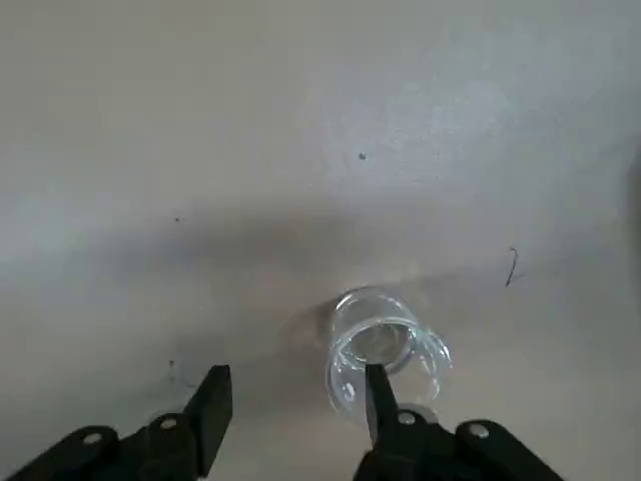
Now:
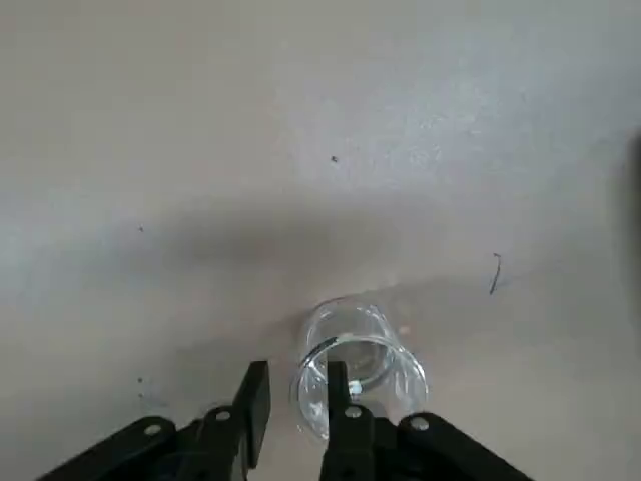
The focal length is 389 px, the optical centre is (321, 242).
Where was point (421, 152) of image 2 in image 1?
[444, 152]
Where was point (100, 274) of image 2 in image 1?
[136, 261]
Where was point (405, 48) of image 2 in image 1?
[432, 53]
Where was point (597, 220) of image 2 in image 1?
[608, 219]
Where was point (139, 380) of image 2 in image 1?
[171, 362]
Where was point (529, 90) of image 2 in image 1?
[547, 95]
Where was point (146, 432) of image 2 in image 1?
on the gripper
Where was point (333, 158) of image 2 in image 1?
[361, 156]
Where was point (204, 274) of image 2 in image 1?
[235, 263]
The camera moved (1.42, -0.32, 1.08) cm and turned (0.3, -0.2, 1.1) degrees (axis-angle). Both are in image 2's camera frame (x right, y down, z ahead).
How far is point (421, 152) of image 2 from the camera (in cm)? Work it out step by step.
Same point in image 1: (444, 152)
Lens distortion: small
Without the rotation = (444, 152) rotated by (-0.3, 0.2, -1.1) degrees = (444, 152)
Disparity in x = 444 − 421 = 23 px
Pixels from centre = 444 − 321 = 123 px
Depth = (focal length × move right − pixels from centre × move ahead) ÷ disparity = (389 × 1.42 − 123 × 1.08) ÷ 23 = (552.38 − 132.84) ÷ 23 = 419.54 ÷ 23 = 18.2 cm
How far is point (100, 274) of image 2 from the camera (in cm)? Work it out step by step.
Same point in image 1: (136, 261)
Lens distortion: small
Without the rotation = (136, 261) rotated by (-0.3, 0.2, -1.1) degrees = (138, 267)
Disparity in x = 138 − 100 = 38 px
Pixels from centre = 138 − 321 = -183 px
Depth = (focal length × move right − pixels from centre × move ahead) ÷ disparity = (389 × 1.42 − (-183) × 1.08) ÷ 38 = (552.38 − (-197.64)) ÷ 38 = 750.02 ÷ 38 = 19.7 cm
